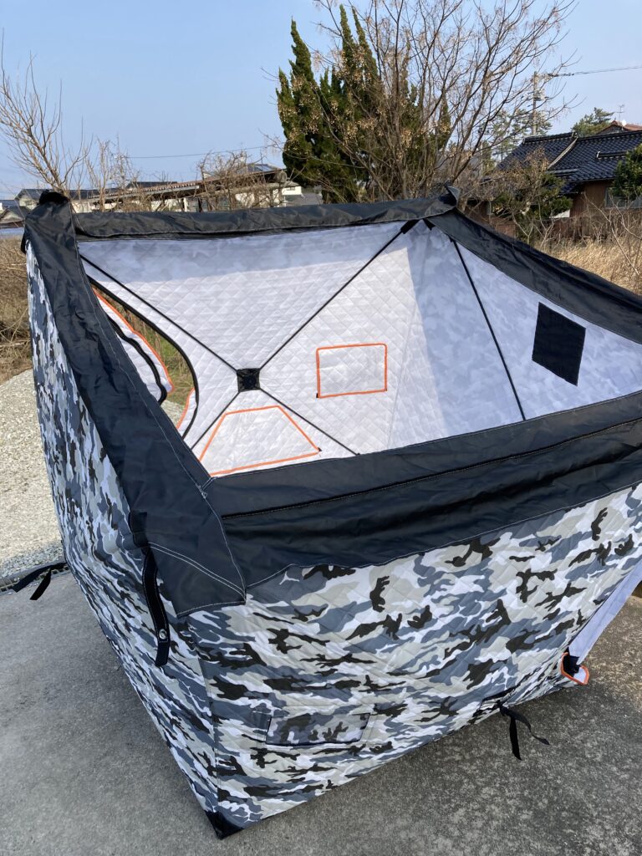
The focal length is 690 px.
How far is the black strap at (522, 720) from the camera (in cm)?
166.7
